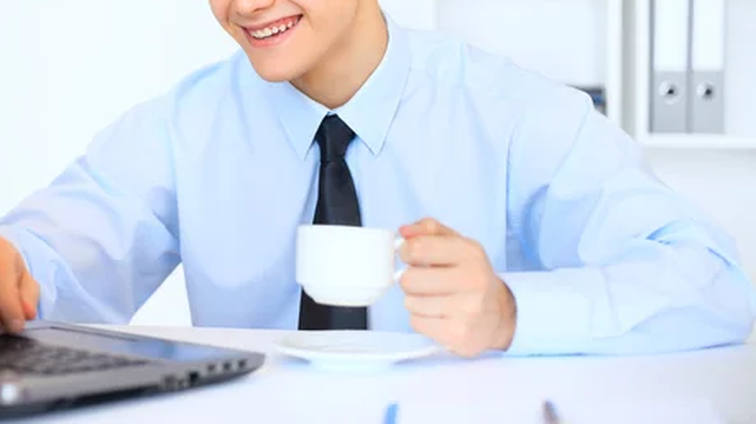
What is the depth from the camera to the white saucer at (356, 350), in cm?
97.9
